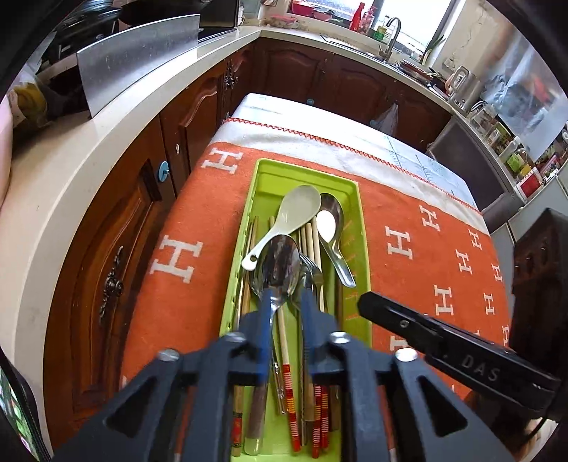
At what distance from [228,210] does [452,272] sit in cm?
35.0

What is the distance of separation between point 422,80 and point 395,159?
107.1 cm

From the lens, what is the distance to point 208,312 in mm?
180

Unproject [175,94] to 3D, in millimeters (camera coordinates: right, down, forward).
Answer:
(-158, -217, 240)

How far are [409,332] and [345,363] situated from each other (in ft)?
0.196

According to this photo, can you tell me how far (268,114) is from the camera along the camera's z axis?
0.365 metres

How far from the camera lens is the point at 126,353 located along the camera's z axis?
5.55 inches

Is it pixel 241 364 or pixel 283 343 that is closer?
pixel 241 364

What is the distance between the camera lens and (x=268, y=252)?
0.187 metres

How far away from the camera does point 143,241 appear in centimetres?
30.7

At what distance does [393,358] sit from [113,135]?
26.2 centimetres

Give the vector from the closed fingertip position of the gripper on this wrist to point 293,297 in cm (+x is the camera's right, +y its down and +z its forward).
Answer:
(1.0, 1.7, 6.5)

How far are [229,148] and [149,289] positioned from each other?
21.6 cm

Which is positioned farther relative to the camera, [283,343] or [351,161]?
[351,161]

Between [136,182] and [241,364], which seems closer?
[241,364]

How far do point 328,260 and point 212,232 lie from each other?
12.6cm

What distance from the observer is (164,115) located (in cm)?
26.5

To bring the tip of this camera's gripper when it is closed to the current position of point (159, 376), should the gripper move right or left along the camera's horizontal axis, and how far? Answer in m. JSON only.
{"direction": "left", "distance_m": 0.041}

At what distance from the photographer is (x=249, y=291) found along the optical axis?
0.192 metres

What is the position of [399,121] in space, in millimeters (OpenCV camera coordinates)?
(641, -660, 946)

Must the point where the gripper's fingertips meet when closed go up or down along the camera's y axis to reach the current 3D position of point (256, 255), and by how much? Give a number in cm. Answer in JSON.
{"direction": "up", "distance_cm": 2.2}

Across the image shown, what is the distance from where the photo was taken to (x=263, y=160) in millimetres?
224

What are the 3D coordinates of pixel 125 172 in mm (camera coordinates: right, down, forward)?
(-198, -87, 214)

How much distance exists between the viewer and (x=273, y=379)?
16.0 centimetres

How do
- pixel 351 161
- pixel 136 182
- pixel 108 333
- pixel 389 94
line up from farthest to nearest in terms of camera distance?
1. pixel 389 94
2. pixel 351 161
3. pixel 136 182
4. pixel 108 333

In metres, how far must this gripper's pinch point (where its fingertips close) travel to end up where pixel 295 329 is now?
0.075

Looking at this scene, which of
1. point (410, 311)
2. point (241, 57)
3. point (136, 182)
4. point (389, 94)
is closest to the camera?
point (410, 311)
